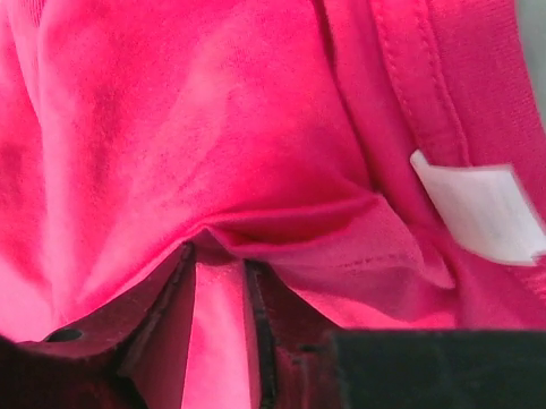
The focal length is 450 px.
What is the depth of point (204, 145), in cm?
12.5
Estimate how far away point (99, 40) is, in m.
0.120
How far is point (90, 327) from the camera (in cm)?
7.8
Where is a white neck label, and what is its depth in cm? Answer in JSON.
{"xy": [485, 205], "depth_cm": 11.1}
